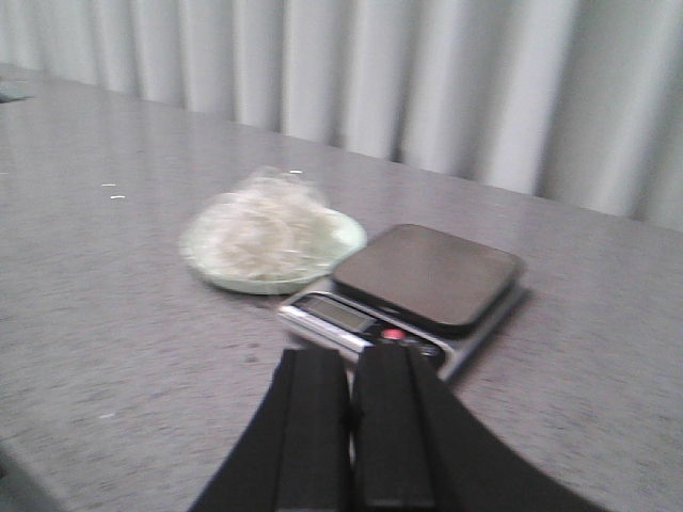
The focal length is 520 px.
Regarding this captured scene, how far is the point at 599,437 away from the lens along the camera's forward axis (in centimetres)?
35.4

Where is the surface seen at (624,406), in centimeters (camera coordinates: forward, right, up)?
(38.0, 20.6, -11.7)

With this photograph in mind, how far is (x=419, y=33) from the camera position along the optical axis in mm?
803

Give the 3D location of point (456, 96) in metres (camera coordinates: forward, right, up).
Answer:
(0.781, 0.175, 0.218)

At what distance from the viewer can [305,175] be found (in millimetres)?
787

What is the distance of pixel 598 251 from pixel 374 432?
23.19 inches

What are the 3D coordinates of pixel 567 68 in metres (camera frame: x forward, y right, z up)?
(0.686, 0.296, 0.226)

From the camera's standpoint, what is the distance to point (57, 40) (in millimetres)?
1360

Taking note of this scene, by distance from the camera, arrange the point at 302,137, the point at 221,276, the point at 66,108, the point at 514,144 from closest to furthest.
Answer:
the point at 221,276, the point at 514,144, the point at 302,137, the point at 66,108

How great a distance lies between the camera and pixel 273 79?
1008 millimetres

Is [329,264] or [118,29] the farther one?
[118,29]

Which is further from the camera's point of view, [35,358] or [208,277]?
[208,277]

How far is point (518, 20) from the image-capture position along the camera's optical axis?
713 millimetres

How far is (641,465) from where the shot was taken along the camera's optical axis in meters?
0.335

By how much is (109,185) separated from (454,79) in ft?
1.670

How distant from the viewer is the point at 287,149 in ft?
2.943

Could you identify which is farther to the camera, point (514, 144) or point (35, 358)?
point (514, 144)

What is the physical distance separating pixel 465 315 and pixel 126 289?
0.309 m

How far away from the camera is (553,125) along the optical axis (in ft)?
2.367

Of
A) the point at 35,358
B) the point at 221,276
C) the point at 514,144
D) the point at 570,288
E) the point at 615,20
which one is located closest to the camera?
the point at 35,358

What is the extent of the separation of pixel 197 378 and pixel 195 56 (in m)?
0.851

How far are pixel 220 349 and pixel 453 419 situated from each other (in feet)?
1.186

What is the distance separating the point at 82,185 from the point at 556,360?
2.054ft
